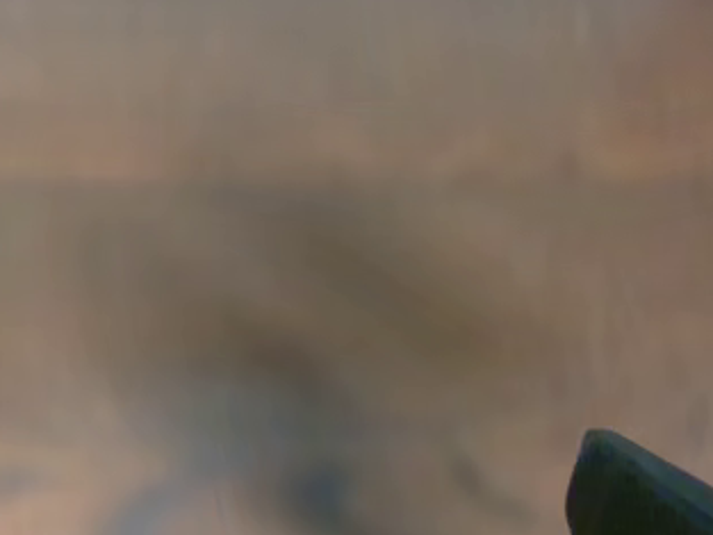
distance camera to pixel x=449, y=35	57.0 centimeters
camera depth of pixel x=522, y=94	54.8 centimeters
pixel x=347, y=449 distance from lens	38.3 centimeters
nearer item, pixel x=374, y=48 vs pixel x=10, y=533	pixel x=10, y=533
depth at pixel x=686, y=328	46.2 centimeters
